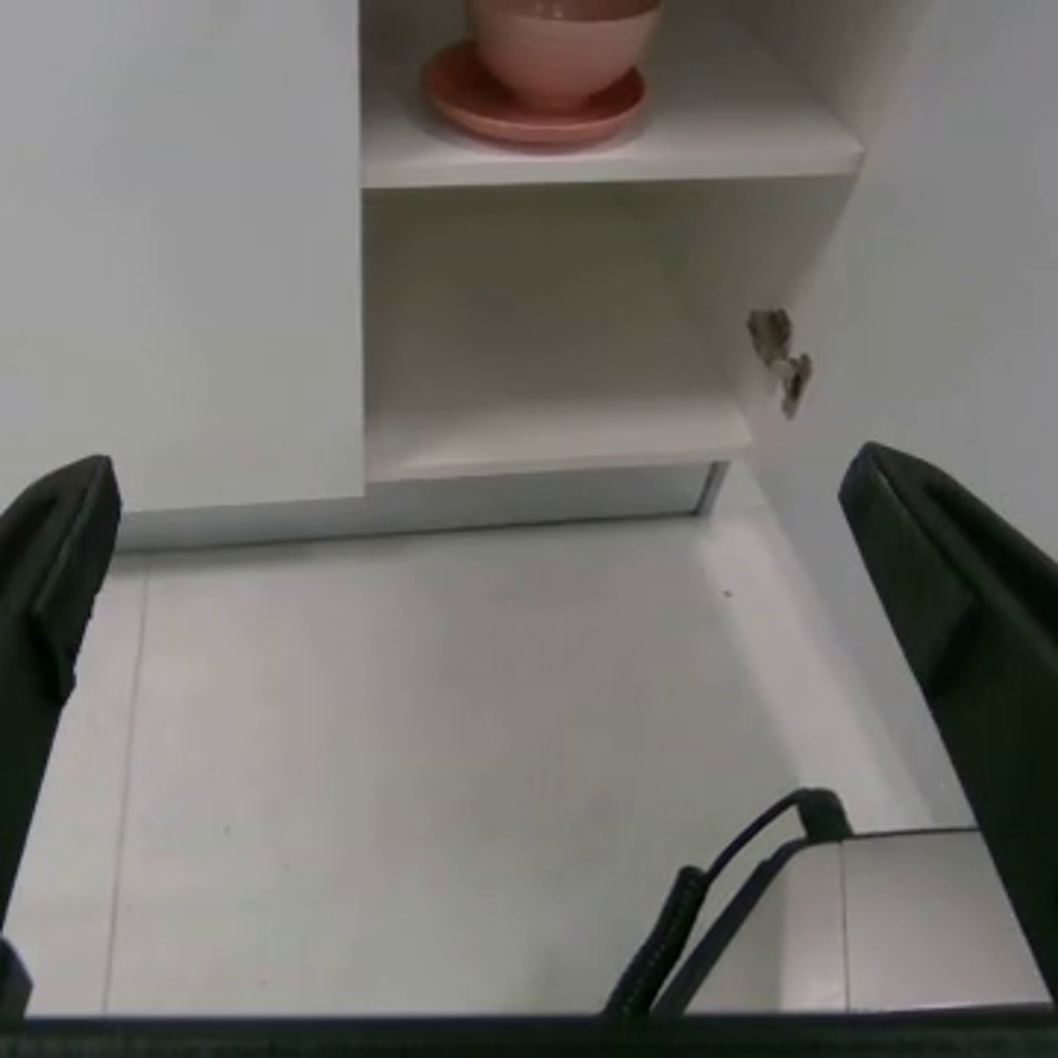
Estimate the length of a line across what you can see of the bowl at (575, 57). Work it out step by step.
Actual size ≈ 11.4 cm
Endpoints: (483, 57), (642, 57)
Apparent size = 642 - 483 = 159 px
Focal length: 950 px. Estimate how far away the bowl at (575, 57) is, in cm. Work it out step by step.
Distance = focal length · actual size / apparent size = 950 · 11.4 / 159 = 68.1 cm
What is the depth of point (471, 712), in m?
0.82
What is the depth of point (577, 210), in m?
1.08
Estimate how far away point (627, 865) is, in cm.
74.0
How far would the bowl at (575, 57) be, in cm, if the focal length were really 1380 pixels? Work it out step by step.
Distance = focal length · actual size / apparent size = 1380 · 11.4 / 159 = 98.9 cm
